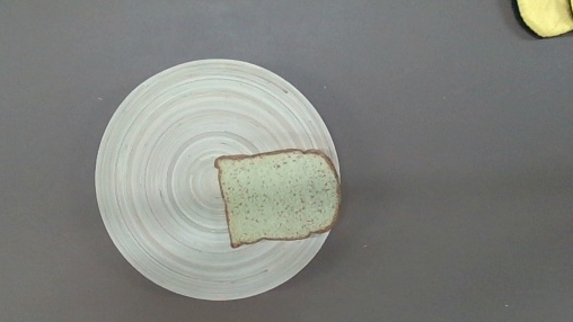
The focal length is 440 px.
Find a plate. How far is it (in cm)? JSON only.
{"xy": [160, 179], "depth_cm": 55.7}
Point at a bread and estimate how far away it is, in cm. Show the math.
Pixel: (279, 196)
Endpoints: (225, 202), (340, 188)
Apparent size = sqrt((340 - 225)^2 + (202 - 188)^2) = 116 px
Real size: about 14.0 cm
Distance from the camera = focal length * real size / apparent size = 440 * 14.0 / 116 = 53.1 cm
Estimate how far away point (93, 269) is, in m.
0.601
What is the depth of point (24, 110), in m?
0.560
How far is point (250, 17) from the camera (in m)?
0.524
